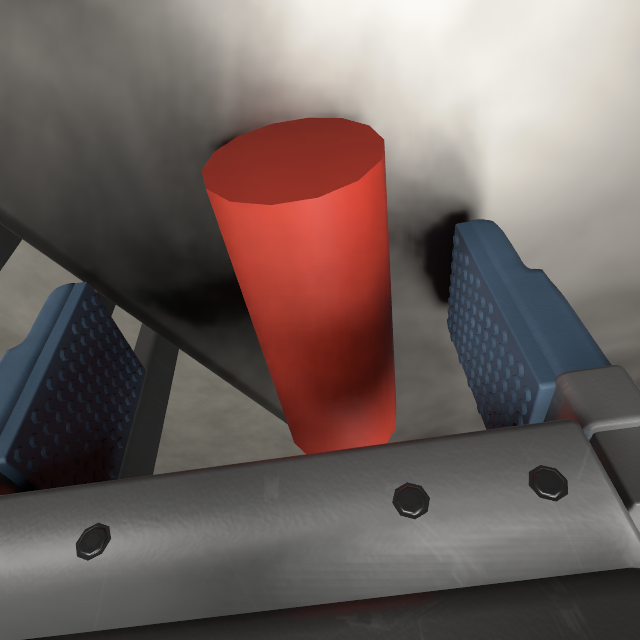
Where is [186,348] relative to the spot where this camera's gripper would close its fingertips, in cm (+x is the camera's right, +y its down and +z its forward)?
(-3.3, 1.4, 2.1)

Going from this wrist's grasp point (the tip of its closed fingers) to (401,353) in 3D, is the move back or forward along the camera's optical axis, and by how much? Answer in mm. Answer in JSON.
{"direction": "forward", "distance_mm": 28}

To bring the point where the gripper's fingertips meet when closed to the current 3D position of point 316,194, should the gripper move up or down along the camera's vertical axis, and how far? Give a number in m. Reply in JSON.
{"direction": "up", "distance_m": 0.017}

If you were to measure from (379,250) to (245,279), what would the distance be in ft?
0.09

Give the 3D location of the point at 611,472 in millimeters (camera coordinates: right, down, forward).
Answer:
(43, 22, 68)

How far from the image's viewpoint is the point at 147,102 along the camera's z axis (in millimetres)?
97

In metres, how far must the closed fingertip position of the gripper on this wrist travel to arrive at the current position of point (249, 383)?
0.05

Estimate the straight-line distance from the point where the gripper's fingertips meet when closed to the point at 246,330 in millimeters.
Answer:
21

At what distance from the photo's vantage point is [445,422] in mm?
191

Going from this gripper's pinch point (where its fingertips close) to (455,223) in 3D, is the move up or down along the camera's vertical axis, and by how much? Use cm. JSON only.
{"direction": "up", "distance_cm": 2.2}

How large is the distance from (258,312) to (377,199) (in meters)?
0.04

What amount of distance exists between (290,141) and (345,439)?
8.0cm

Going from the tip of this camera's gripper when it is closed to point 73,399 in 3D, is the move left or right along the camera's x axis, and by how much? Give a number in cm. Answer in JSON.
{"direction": "left", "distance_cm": 4.6}

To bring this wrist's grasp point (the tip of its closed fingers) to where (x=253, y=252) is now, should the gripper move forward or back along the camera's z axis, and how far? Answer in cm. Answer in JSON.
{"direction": "back", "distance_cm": 4.4}

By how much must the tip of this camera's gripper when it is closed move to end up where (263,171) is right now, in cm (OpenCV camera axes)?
(0.0, -2.4, -4.5)

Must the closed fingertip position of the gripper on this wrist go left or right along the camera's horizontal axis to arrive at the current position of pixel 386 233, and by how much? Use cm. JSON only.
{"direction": "right", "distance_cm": 2.5}

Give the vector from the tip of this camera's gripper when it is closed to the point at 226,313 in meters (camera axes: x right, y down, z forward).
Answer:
(-0.018, 0.002, 0.010)

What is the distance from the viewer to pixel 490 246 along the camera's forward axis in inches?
4.15

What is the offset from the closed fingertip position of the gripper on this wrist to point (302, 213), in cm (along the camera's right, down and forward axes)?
(0.8, -1.4, -5.3)

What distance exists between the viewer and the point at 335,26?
0.09m
